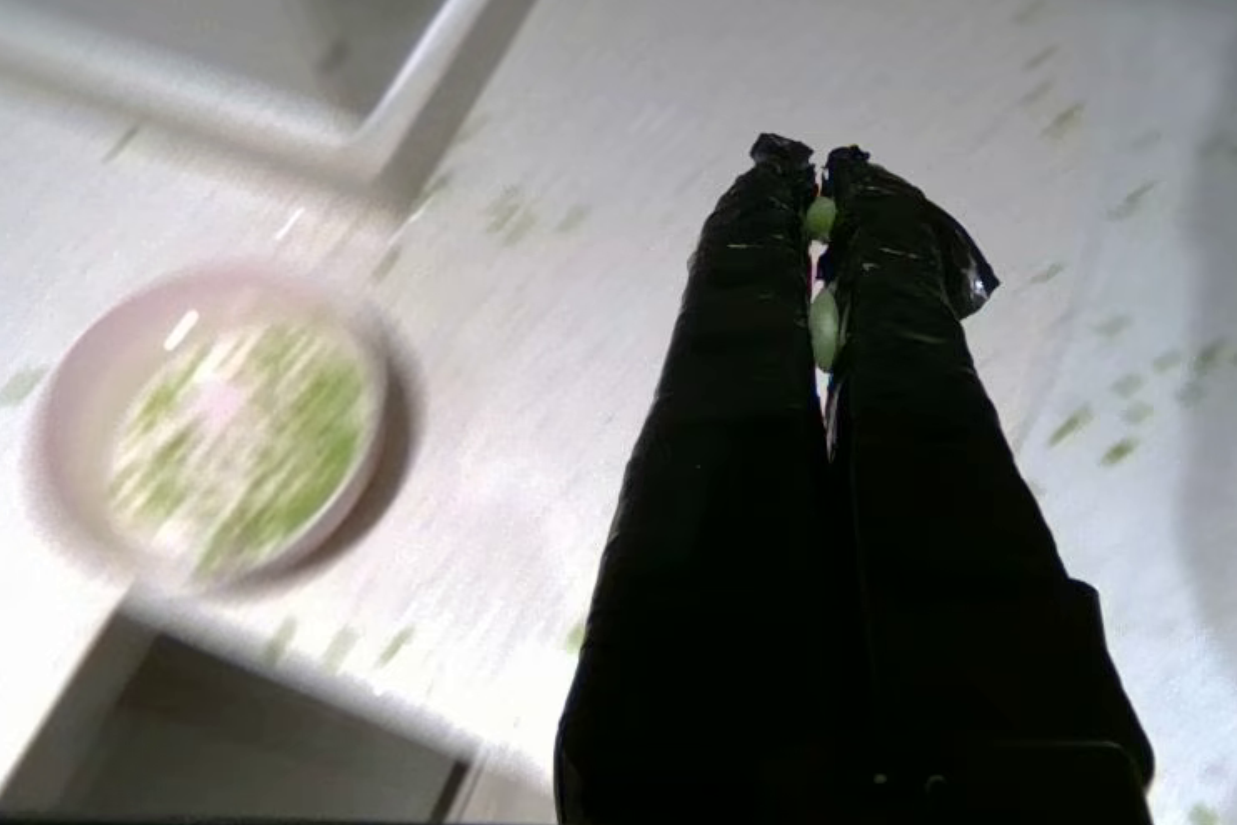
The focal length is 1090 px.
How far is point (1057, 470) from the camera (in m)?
0.42
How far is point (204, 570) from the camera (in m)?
0.41
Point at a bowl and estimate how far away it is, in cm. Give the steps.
Location: (207, 432)
Endpoints: (140, 576), (283, 275)
Apparent span = √((283 − 140)² + (576 − 275)²) = 333 px
Real span ≈ 13.2 cm
Depth = focal length × real span ÷ apparent span = 1090 × 13.2 ÷ 333 = 43.2 cm
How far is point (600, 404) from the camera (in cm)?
43.8
